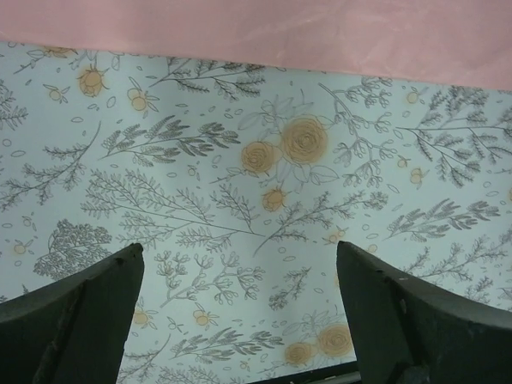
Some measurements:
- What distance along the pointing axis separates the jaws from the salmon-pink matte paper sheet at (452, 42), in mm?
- ~190 millimetres.
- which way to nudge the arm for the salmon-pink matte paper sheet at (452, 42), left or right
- Right.
